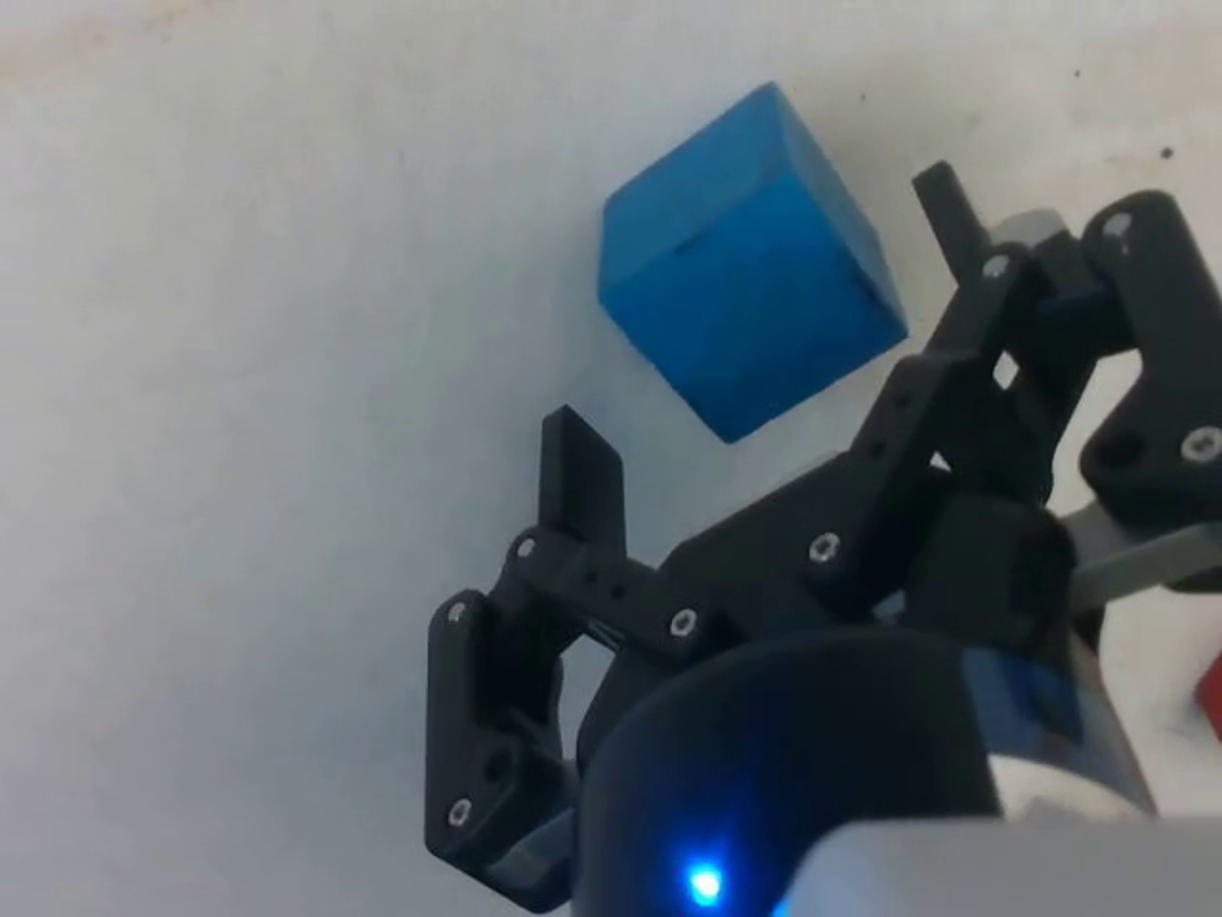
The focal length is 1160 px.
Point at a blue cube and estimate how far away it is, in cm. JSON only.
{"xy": [745, 276], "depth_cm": 24.0}
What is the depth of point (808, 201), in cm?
23.0
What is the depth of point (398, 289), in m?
0.302
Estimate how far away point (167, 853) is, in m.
0.450
